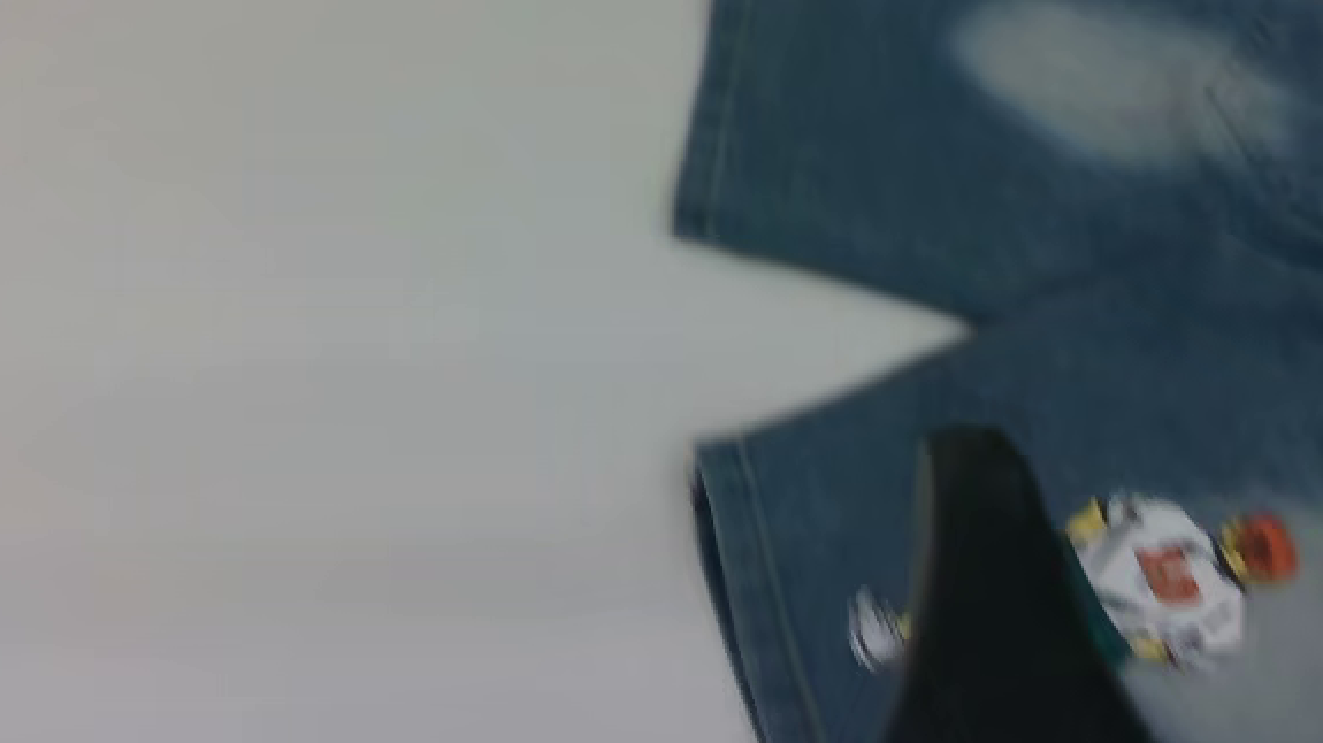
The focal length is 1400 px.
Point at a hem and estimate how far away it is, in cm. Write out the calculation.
Location: (725, 509)
Edges: (717, 610), (781, 592)
Span in pixels = √((781 - 717)² + (610 - 592)²) = 66 px
True span ≈ 2.4 cm
Distance from the camera = focal length · true span / span in pixels = 1400 · 2.4 / 66 = 50.9 cm
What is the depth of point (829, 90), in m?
0.67
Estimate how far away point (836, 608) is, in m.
0.51
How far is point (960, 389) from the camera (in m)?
0.57
